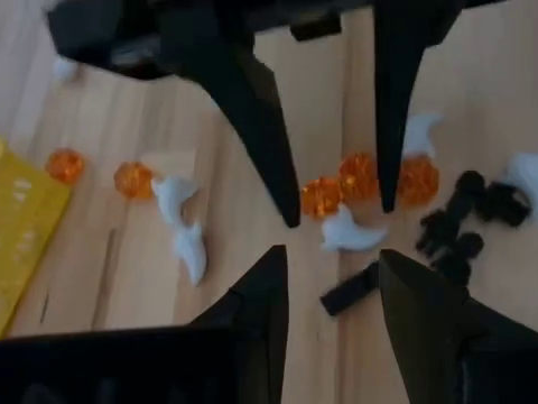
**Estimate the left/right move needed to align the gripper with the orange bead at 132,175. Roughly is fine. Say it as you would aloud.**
left: twelve centimetres

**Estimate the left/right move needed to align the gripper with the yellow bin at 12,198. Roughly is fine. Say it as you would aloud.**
left: eighteen centimetres

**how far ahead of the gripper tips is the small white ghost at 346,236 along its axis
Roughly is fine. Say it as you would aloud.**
seven centimetres

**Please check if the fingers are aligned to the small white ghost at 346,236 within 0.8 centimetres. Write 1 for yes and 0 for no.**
0

